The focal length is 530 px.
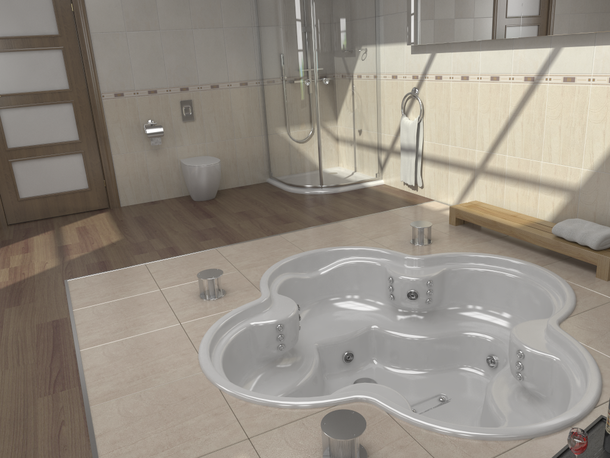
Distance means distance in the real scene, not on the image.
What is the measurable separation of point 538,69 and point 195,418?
2975 millimetres

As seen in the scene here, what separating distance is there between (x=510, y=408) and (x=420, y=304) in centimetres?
88

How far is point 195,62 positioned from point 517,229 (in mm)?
3338

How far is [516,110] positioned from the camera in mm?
3657

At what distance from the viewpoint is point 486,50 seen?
3794 millimetres

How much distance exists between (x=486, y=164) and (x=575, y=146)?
0.78 m

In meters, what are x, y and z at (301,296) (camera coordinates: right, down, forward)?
(-0.02, 0.45, 3.52)

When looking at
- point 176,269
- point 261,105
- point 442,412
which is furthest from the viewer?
point 261,105

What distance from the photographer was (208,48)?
5.08 m

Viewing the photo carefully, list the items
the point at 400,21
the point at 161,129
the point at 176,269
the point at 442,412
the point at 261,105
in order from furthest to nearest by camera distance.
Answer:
the point at 261,105, the point at 161,129, the point at 400,21, the point at 176,269, the point at 442,412

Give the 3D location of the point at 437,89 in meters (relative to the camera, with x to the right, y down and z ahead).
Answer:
(1.09, -1.15, 4.33)

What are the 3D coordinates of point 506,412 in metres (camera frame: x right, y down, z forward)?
(0.96, 0.88, 2.52)

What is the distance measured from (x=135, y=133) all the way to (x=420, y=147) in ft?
8.65

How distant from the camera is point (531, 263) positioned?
314cm

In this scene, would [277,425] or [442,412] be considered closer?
[277,425]

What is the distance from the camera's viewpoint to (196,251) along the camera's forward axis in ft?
12.3

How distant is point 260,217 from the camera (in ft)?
14.7

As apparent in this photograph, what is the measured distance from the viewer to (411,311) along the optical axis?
340 centimetres

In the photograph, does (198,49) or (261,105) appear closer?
(198,49)

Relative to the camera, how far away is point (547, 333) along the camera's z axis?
97.8 inches

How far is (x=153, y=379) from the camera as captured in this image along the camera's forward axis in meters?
2.27

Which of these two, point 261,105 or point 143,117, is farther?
point 261,105

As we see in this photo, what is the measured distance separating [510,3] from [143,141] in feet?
11.0
